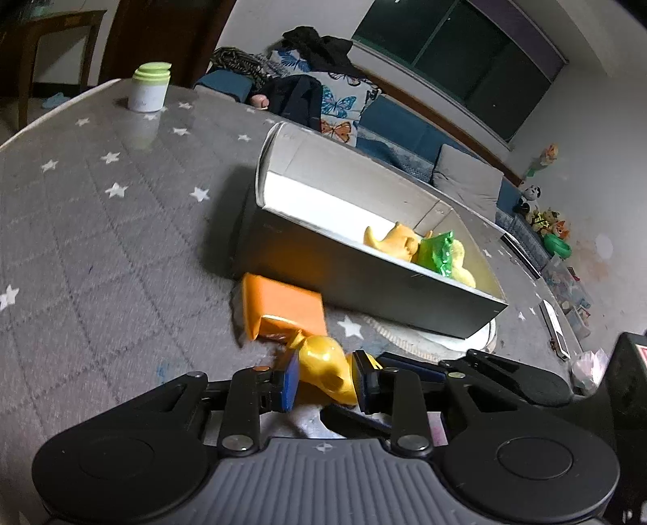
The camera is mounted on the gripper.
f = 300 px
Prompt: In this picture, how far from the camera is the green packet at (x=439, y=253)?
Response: About 28.7 centimetres from the camera.

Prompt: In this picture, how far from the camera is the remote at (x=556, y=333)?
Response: About 47.6 centimetres from the camera.

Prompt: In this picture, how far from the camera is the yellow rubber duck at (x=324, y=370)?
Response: About 16.2 centimetres from the camera.

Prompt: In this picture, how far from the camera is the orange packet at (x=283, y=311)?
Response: About 20.3 centimetres from the camera.

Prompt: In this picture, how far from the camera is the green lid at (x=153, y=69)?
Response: About 30.3 centimetres from the camera.

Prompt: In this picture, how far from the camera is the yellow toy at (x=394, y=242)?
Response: About 28.8 centimetres from the camera.

